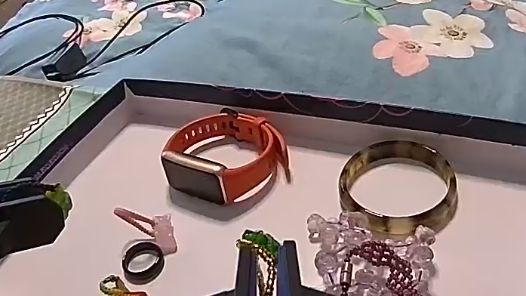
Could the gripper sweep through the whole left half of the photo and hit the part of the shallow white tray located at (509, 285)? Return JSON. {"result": "no"}
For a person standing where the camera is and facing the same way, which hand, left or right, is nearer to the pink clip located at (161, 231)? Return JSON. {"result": "left"}
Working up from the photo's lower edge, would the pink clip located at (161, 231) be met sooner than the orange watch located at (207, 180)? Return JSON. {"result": "yes"}
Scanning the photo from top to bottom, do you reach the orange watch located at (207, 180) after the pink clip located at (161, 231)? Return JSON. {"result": "no"}
